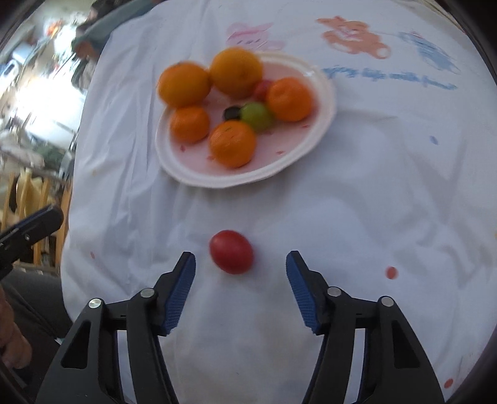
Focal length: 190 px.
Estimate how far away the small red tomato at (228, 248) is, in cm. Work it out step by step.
Real size ≈ 3.7 cm
Edge pixels: (218, 232), (245, 272)
Apparent size = √((245 - 218)² + (272 - 232)²) = 48 px
Distance from the camera = focal length · real size / apparent size = 190 · 3.7 / 48 = 14.6 cm
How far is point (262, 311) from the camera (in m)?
0.132
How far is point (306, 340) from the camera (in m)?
0.111
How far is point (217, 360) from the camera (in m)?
0.124
